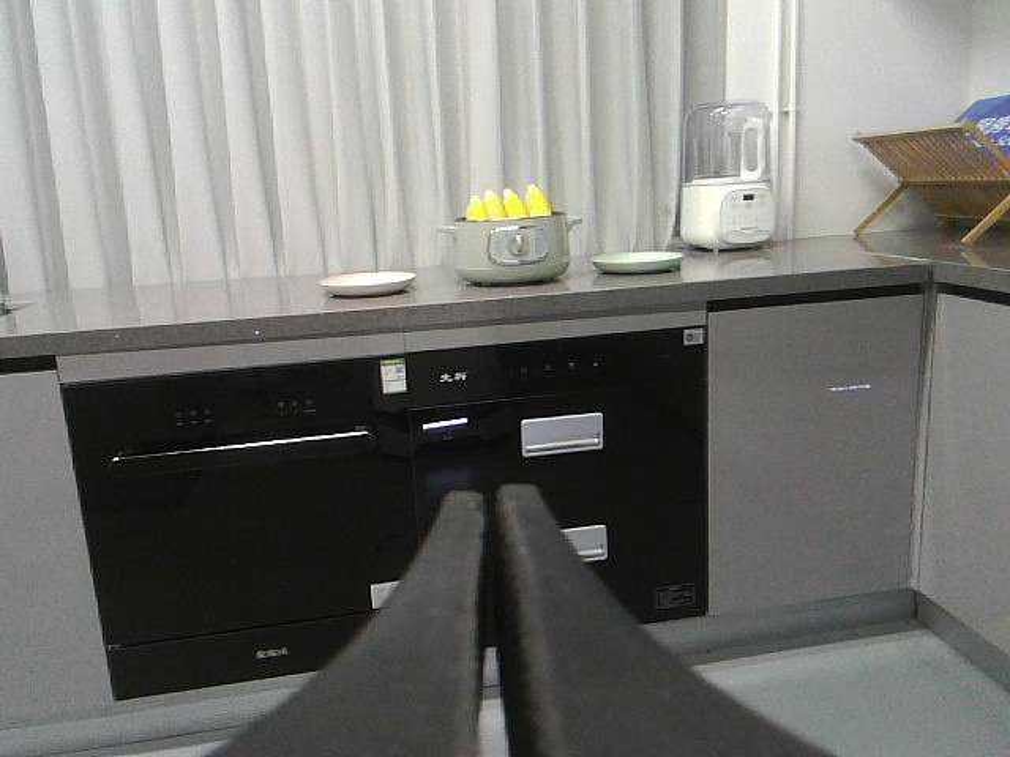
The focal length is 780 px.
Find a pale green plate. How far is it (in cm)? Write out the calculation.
Pixel: (635, 262)
Edges: (594, 265), (680, 261)
Size in the image = √((680 - 594)² + (265 - 261)²) = 86 px
Actual size ≈ 17.9 cm
Distance from the camera = focal length × actual size / size in the image = 780 × 17.9 / 86 = 162.3 cm
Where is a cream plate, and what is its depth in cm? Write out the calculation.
Pixel: (366, 284)
Edges: (321, 284), (412, 284)
Size in the image = 412 - 321 = 91 px
Actual size ≈ 18.4 cm
Distance from the camera = focal length × actual size / size in the image = 780 × 18.4 / 91 = 157.7 cm
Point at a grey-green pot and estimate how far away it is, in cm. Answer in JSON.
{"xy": [513, 246], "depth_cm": 150.8}
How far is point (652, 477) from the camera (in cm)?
156.5
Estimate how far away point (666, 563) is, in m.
1.614
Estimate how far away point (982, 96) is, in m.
2.123
